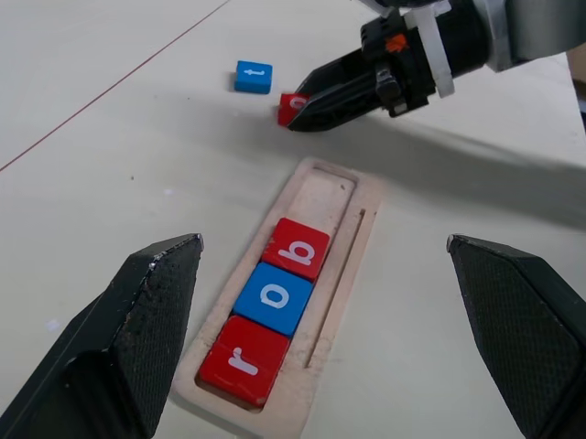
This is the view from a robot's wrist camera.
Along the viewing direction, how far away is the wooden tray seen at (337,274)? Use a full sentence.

The range from the camera to the wooden tray seen at (337,274) is 0.201m.

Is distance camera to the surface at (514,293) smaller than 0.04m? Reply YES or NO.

NO

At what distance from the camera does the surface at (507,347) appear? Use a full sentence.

The depth of the surface at (507,347) is 0.075m.

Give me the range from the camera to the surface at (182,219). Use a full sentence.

Relative to the camera, the surface at (182,219) sits at a depth of 0.204m.

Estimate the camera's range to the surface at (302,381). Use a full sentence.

The picture puts the surface at (302,381) at a depth of 0.163m.

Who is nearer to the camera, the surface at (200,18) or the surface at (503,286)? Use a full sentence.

Between the surface at (200,18) and the surface at (503,286), the lens is nearest to the surface at (503,286).

